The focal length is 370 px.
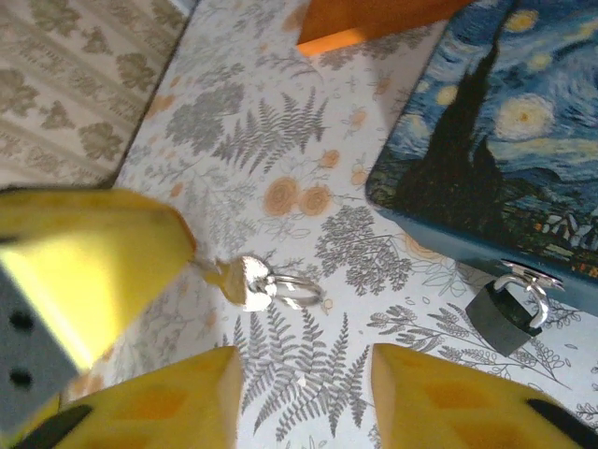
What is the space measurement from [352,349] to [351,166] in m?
0.145

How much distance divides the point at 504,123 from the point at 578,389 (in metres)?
0.132

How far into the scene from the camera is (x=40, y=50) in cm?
54.0

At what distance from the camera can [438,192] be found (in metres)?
0.171

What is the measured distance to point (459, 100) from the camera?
7.14 inches

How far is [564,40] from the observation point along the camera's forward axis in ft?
0.528

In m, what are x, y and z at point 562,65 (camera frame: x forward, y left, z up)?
(0.158, -0.114, 0.070)

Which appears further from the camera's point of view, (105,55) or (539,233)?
(105,55)

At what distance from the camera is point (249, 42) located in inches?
18.80

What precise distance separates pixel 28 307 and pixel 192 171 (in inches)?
15.06

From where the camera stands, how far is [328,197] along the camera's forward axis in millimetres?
307

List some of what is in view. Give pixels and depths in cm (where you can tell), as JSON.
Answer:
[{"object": "silvery key", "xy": [245, 281]}, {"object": "small dark padlock", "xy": [505, 312], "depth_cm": 17.8}]

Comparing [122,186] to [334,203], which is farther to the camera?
[122,186]

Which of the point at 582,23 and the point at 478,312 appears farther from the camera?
the point at 478,312

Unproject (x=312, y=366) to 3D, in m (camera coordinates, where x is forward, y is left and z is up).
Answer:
(0.260, -0.008, -0.101)

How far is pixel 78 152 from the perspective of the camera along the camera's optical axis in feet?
1.951

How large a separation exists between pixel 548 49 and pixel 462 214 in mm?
86

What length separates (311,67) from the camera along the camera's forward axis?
1.253 feet
